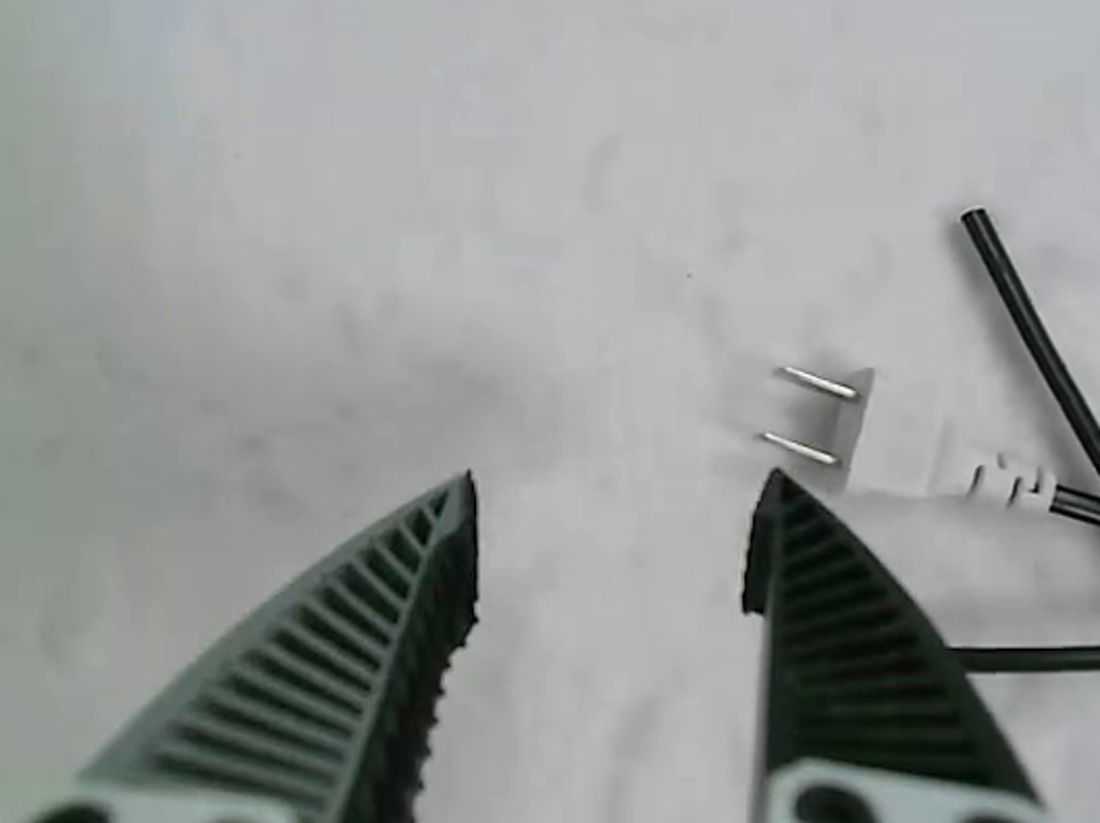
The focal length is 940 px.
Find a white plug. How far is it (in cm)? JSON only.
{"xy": [893, 439], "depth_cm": 17.0}
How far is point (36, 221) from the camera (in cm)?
19.9
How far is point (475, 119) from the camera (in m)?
0.197
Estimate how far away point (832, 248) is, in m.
0.188
